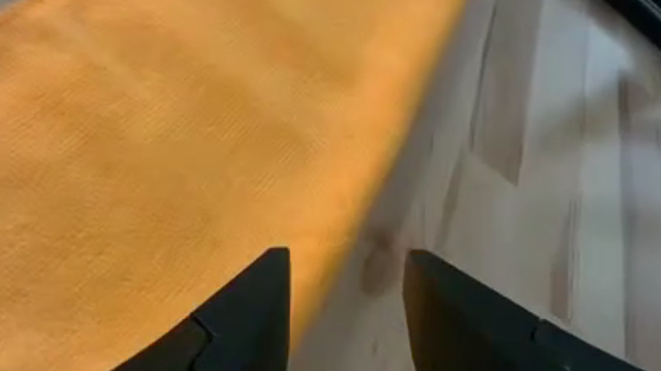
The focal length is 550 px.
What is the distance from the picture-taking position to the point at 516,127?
0.345 m

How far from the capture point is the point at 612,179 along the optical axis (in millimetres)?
380

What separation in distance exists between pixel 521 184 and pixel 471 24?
0.399ft

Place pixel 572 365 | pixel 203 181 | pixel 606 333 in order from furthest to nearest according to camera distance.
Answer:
1. pixel 606 333
2. pixel 203 181
3. pixel 572 365

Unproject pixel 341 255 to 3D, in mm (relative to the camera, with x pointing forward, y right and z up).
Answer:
(222, 4, -28)

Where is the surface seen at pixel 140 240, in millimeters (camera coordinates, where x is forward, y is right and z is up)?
(185, -65, -19)

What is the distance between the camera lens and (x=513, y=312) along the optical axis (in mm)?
78

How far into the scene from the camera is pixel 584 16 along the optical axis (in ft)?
1.588

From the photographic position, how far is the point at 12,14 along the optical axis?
0.196 metres

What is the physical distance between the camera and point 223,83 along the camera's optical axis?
0.234 m

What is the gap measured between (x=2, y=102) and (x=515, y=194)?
0.838ft

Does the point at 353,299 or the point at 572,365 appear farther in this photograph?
the point at 353,299

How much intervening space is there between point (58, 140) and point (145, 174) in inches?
1.25

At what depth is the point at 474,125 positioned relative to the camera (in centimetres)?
32.1

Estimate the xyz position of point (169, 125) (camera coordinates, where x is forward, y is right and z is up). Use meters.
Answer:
(0.211, -0.063, 0.023)

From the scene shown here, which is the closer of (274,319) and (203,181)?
(274,319)

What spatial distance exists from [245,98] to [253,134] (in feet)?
0.058

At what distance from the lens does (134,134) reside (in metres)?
0.202

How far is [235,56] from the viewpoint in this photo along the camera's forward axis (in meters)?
0.244

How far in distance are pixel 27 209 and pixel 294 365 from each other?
0.343 feet

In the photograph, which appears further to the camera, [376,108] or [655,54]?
[655,54]

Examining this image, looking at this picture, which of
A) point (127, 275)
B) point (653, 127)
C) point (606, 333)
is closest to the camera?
point (127, 275)

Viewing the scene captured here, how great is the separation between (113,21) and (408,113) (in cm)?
14.6
